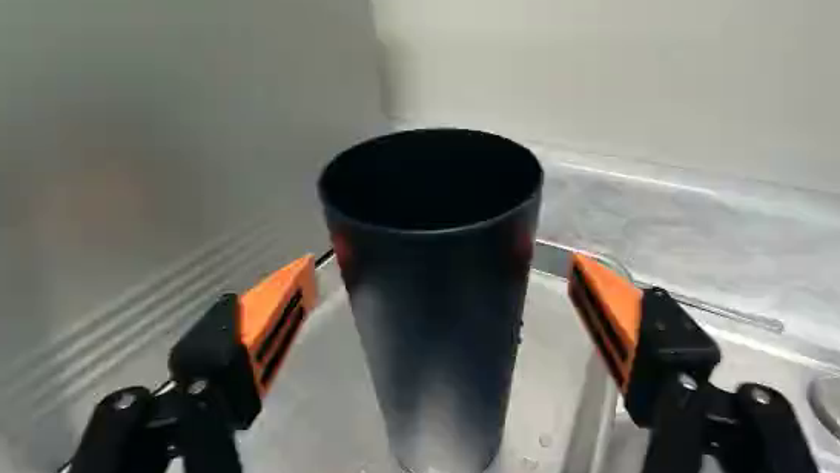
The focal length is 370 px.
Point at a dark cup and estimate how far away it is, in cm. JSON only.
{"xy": [436, 309], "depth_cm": 12.3}
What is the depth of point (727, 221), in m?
0.28
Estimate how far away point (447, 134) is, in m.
0.18
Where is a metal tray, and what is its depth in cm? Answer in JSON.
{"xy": [318, 439], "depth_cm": 21.6}
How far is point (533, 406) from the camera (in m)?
0.23
